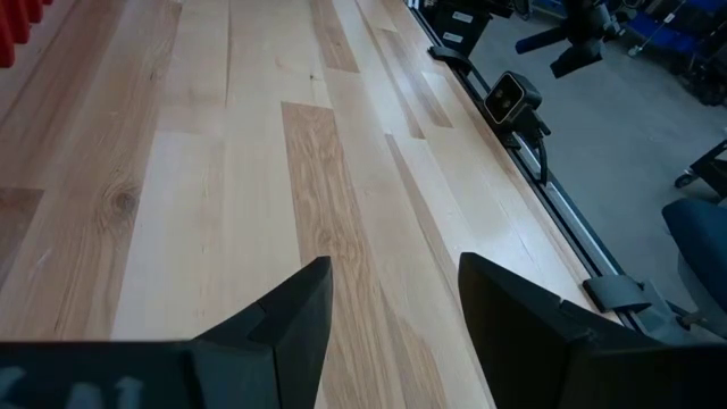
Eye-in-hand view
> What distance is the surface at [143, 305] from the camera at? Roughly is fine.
17 cm
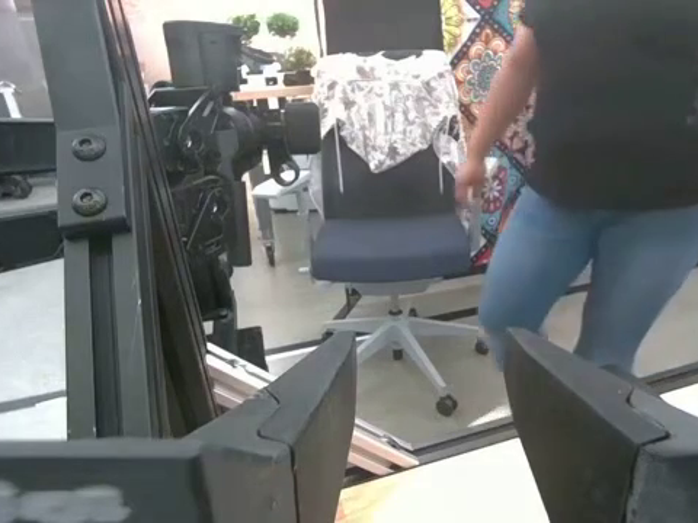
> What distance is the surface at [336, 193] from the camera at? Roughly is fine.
157 cm
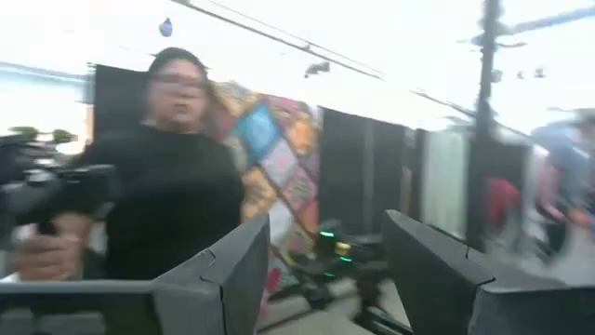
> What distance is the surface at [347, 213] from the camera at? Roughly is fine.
249 cm
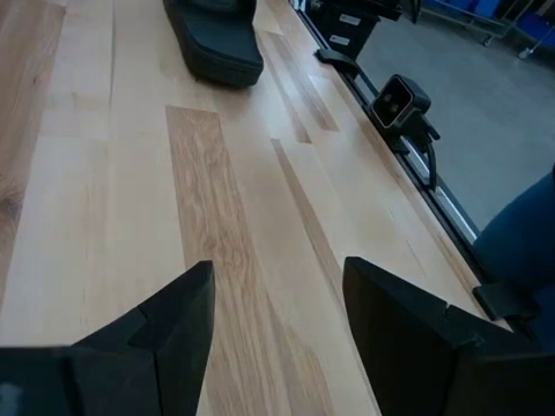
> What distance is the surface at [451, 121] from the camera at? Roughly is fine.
264 cm
